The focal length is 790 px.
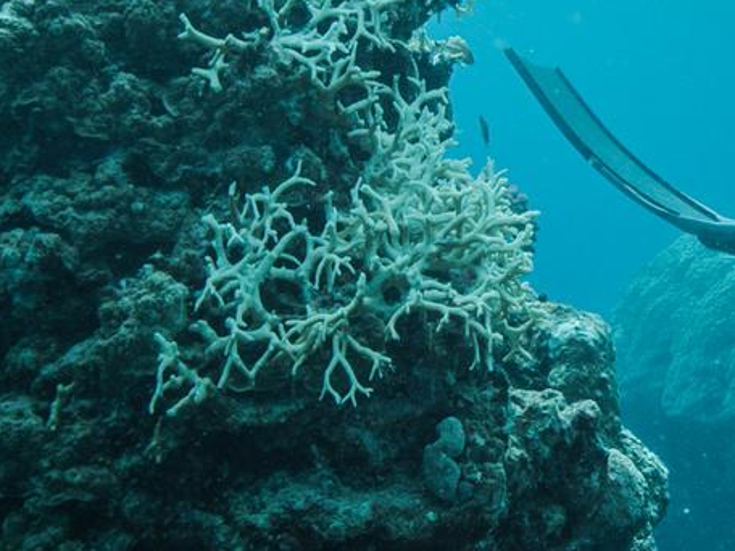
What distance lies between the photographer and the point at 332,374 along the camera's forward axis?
9.20ft

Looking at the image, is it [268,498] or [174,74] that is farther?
[174,74]

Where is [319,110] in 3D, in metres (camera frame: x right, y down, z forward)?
(-0.16, -0.67, 3.33)

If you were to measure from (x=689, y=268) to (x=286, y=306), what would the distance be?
47.1 feet

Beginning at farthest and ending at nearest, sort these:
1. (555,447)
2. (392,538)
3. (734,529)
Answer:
(734,529), (555,447), (392,538)

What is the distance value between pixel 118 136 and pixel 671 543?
11.8m

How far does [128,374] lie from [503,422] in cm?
126

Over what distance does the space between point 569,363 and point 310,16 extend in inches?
85.4

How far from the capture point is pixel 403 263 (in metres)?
2.90

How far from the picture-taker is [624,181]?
598 centimetres

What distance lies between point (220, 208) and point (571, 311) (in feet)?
7.62

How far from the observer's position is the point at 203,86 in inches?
131

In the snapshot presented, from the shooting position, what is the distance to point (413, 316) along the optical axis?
2911 mm

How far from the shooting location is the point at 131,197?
10.6ft

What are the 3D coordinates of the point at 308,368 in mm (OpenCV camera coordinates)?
(-154, 293, 2779)

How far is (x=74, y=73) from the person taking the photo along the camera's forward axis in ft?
11.3

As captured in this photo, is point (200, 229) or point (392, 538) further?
point (200, 229)

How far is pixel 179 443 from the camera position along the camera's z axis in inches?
109

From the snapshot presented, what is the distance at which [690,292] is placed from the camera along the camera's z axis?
1498cm

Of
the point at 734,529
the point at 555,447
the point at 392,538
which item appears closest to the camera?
the point at 392,538

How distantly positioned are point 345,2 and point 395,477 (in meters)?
1.97

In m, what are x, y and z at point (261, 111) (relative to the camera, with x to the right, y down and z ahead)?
(-0.37, -0.65, 3.33)

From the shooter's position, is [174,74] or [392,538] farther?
[174,74]
